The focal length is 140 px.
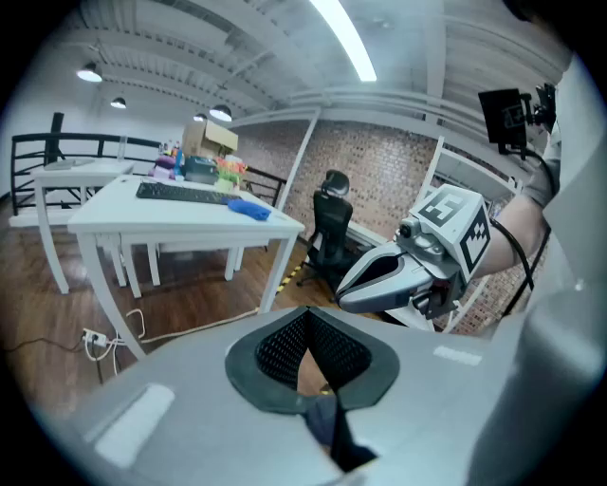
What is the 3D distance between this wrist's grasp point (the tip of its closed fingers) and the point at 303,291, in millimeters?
1392

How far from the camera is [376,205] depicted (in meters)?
1.938

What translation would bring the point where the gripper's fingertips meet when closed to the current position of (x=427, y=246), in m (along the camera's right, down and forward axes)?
(0.121, -0.046, 0.014)

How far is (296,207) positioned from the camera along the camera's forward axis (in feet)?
9.041

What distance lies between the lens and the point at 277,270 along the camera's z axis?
757 mm

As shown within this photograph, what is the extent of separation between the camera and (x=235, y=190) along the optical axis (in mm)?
704

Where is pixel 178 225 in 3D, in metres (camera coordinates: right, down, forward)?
(-0.315, -0.035, 0.288)

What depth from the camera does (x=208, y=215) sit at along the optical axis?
0.391 meters

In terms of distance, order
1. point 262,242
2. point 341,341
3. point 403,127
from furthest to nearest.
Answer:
point 403,127, point 262,242, point 341,341

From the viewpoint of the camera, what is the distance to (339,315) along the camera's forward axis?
0.091 meters

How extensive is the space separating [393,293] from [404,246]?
2.74 inches

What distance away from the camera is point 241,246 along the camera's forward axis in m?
0.485

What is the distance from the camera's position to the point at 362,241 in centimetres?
179.8

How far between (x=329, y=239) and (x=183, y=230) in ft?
3.875

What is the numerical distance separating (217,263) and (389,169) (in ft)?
8.144

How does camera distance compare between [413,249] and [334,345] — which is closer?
[334,345]

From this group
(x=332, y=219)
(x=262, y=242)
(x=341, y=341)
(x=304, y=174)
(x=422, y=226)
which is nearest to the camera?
(x=341, y=341)

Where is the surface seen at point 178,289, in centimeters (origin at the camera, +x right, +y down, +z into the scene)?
(-94.0, 36.8, 82.8)

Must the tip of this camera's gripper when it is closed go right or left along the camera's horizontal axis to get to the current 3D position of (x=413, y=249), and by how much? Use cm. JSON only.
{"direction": "right", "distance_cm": 11.7}

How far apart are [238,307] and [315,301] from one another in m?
0.725

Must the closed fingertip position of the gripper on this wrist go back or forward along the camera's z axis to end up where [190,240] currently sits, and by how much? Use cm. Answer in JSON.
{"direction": "forward", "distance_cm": 22.1}

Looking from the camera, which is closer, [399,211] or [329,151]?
[399,211]

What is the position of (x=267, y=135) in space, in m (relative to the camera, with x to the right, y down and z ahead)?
(-0.968, -2.713, 3.172)

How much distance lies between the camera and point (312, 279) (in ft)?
5.518

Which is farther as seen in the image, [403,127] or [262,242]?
[403,127]

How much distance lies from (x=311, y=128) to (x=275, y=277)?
9.188ft

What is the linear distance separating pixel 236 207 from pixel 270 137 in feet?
12.030
